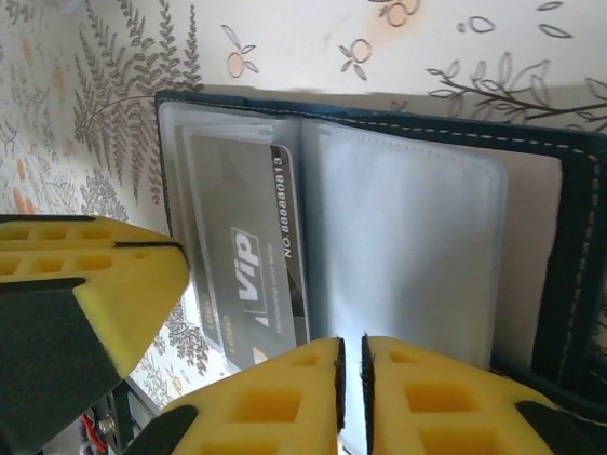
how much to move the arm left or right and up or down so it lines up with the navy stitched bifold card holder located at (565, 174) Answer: Right 1.5 inches, then up 1.7 inches.
